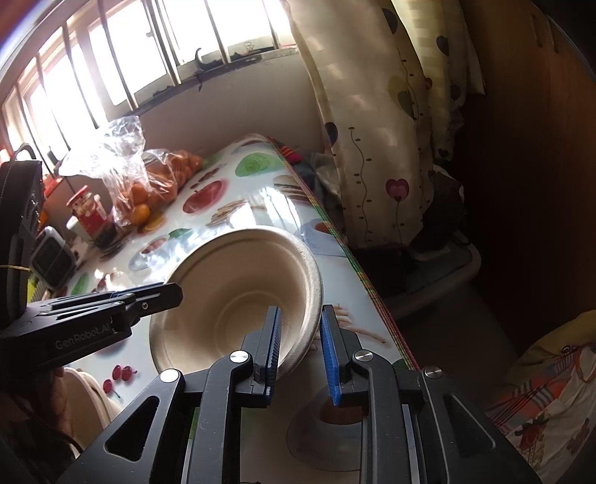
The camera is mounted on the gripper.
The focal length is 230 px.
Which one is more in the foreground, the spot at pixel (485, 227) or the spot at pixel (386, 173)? The spot at pixel (386, 173)
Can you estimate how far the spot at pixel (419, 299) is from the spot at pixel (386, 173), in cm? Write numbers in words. Thirty-three centimetres
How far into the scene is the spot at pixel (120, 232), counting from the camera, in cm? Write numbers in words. Thirty-nine centimetres
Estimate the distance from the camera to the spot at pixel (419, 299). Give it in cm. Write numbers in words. Fifty centimetres
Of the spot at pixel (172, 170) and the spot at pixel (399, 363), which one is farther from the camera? The spot at pixel (172, 170)
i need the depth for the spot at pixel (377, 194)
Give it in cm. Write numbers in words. Thirty-eight centimetres
